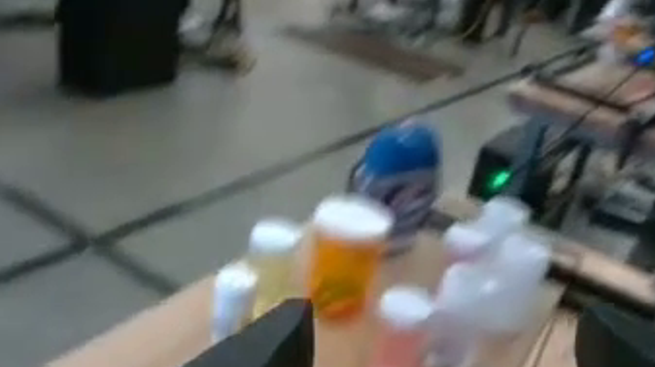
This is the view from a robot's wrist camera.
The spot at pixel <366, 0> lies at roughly 5.85 meters from the camera.
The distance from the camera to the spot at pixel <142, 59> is 3.41 meters.
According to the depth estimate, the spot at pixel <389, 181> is 0.44 meters from the camera.
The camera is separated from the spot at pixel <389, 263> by 0.47 meters.
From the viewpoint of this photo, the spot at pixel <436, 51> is 5.35 meters away.
